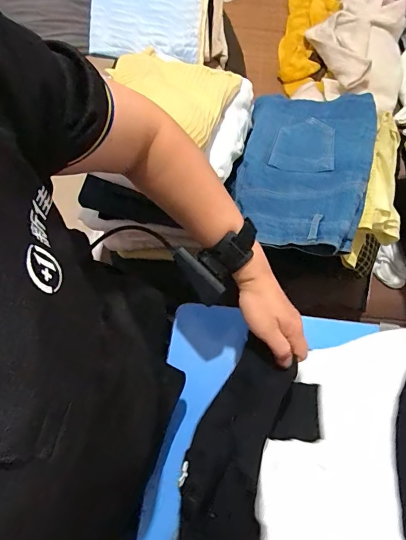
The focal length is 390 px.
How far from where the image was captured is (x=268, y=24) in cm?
121.4

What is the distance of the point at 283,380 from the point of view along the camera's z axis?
417mm

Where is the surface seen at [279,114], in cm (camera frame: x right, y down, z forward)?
(13.3, -27.0, 64.9)

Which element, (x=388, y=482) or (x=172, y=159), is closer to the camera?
(x=172, y=159)

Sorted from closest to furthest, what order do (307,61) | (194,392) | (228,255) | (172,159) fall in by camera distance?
(172,159)
(228,255)
(194,392)
(307,61)

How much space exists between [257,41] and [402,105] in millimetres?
500

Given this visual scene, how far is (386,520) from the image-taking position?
42.1 cm

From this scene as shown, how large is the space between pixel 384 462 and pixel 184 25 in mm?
809

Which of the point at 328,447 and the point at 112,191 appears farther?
the point at 112,191

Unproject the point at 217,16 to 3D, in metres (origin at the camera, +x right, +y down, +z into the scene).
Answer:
(0.033, -0.568, 0.830)

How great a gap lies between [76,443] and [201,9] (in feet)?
2.58

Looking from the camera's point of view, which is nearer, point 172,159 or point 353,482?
point 172,159

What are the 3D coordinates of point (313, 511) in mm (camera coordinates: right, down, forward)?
(117, 254, 424)

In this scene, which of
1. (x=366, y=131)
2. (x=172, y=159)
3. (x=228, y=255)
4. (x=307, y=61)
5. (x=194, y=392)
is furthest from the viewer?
(x=307, y=61)

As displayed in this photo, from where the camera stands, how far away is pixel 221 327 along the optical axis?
2.074 ft

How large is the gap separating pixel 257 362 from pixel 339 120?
0.41 m

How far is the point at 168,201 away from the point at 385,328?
33.5 centimetres

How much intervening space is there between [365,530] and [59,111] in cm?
48.5

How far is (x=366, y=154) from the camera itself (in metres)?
0.55

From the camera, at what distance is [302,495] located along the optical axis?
16.89 inches

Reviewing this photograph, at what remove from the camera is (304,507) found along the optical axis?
0.43m

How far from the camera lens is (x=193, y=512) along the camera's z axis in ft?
1.31

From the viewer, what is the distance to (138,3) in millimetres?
767
